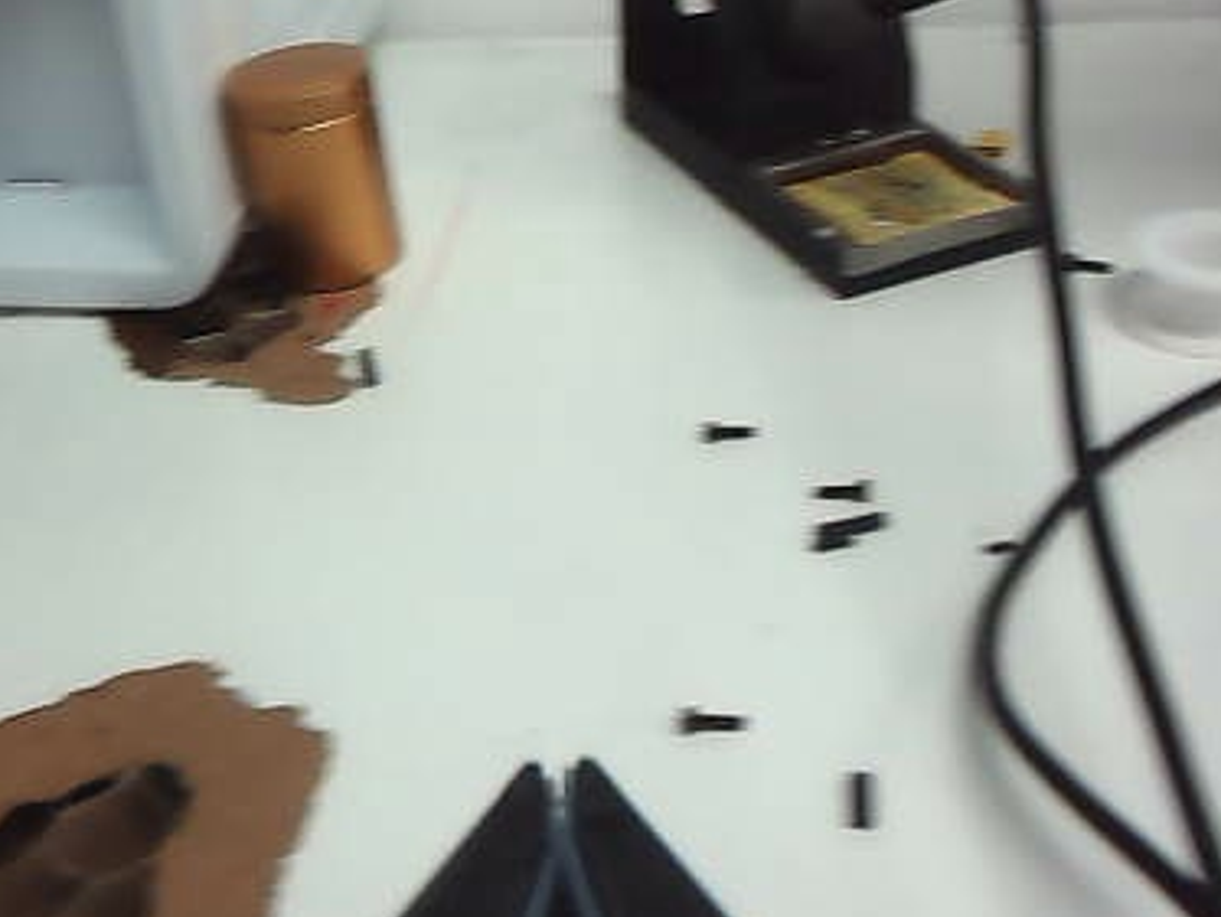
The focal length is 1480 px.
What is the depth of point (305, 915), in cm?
27.8
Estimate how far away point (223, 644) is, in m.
0.344
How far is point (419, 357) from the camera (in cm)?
44.8
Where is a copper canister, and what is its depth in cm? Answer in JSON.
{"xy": [298, 106], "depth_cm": 45.2}
